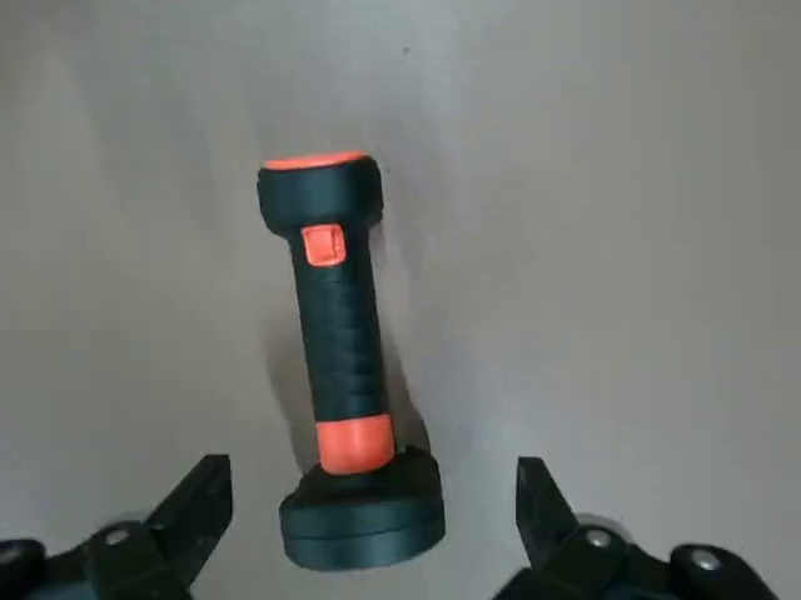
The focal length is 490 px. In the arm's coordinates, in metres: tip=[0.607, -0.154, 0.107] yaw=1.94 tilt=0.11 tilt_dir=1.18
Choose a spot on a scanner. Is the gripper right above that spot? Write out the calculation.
Scanner: at (344, 374)
Spot straight below the gripper: (376, 411)
Offset right in the image ≈ -0.012 m
Offset up in the image ≈ 0.016 m
Image right, in the arm's axes = (cos(yaw), sin(yaw)) = (cos(1.94), sin(1.94)) = (-0.361, 0.933)
Image up, in the arm's axes = (-sin(yaw), cos(yaw)) = (-0.933, -0.361)
Move = offset right * image right + offset up * image up = -0.012 * (-0.361, 0.933) + 0.016 * (-0.933, -0.361) = (-0.011, -0.017) m
New position = tip + move = (0.607, -0.154) + (-0.011, -0.017) = (0.596, -0.171) m
Length of the move = sqrt((-0.011)^2 + (-0.017)^2) = 0.02025 m
Lined up (within 0.02 m)? 0.02025 >= 0.02, so no
